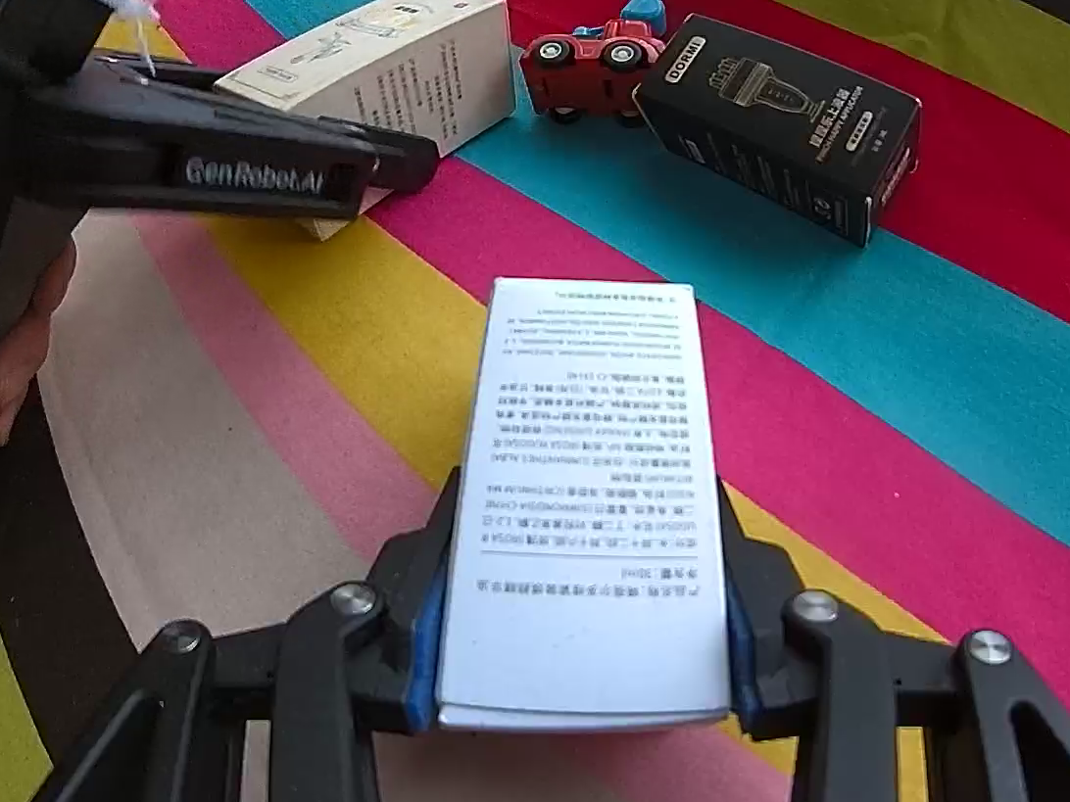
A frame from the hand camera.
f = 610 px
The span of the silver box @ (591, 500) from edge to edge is 4 centimeters.
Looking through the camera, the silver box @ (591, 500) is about 9 centimeters away.
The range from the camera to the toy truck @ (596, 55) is 20 centimeters.
